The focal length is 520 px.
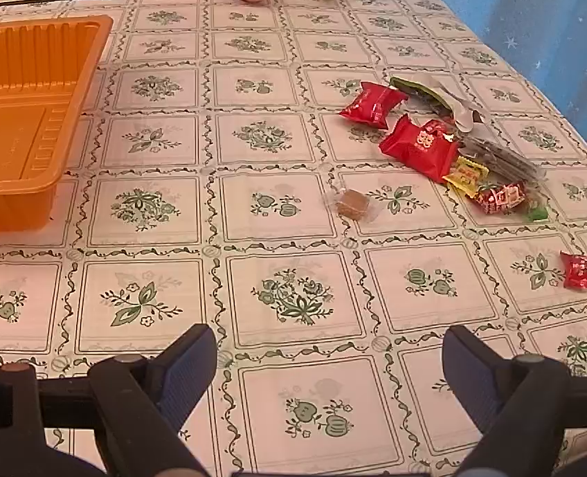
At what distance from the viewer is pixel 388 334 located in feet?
1.10

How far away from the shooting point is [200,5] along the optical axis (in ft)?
2.15

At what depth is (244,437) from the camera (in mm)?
277

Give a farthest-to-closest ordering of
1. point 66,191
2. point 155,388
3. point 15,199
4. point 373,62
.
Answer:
point 373,62, point 66,191, point 15,199, point 155,388

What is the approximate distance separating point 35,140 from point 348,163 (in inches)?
11.46

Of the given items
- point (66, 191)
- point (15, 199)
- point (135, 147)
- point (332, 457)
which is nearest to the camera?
point (332, 457)

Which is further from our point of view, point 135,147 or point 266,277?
point 135,147

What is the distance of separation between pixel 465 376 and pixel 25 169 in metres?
0.41

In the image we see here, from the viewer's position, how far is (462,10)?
0.99 metres

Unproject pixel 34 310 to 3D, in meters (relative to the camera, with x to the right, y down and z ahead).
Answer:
(-0.175, 0.050, 0.314)

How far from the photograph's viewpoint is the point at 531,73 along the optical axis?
102.3 centimetres

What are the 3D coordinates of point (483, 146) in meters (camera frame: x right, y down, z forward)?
(0.176, -0.085, 0.450)

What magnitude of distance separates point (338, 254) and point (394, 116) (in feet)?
0.68

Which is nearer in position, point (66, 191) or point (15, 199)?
point (15, 199)

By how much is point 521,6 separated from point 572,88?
29.1 centimetres

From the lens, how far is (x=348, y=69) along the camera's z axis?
1.866ft

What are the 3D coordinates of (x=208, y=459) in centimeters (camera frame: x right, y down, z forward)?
(-4.9, 12.2, 26.6)

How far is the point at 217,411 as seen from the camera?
0.940ft

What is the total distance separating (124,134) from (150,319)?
0.666 ft

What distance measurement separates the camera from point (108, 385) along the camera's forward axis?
0.291 feet

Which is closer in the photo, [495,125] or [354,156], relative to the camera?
[354,156]

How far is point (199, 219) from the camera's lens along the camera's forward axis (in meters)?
0.39
